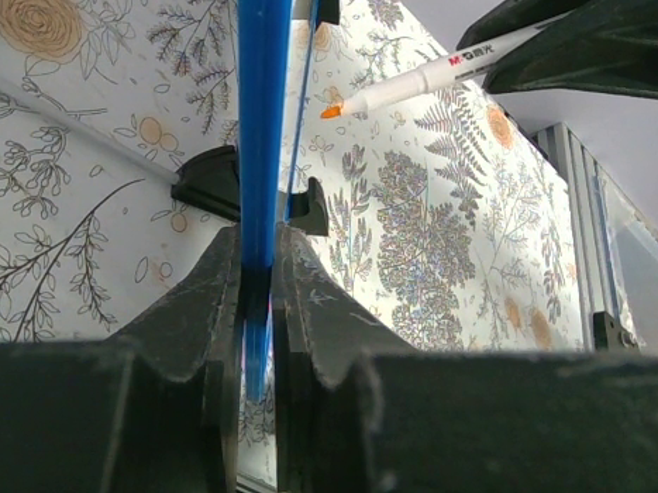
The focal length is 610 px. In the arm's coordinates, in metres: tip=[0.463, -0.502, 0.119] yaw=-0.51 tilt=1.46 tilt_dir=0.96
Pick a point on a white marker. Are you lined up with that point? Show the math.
White marker: at (467, 65)
Spot straight below the gripper: (84, 330)
Offset right in the image ≈ 0.054 m
Offset up in the image ≈ 0.066 m
Image right, in the arm's axes = (cos(yaw), sin(yaw)) = (cos(-0.51), sin(-0.51)) = (0.873, -0.488)
Image up, in the arm's axes = (-sin(yaw), cos(yaw)) = (0.488, 0.873)
Move = offset right × image right + offset up × image up = 0.054 × (0.873, -0.488) + 0.066 × (0.488, 0.873) = (0.079, 0.031) m
Goal = tip + move = (0.463, -0.502) + (0.079, 0.031) = (0.542, -0.471) m
Length of the move = √(0.079² + 0.031²) = 0.085 m
Lined up (within 0.02 m)? 0.085 ≥ 0.02, so no
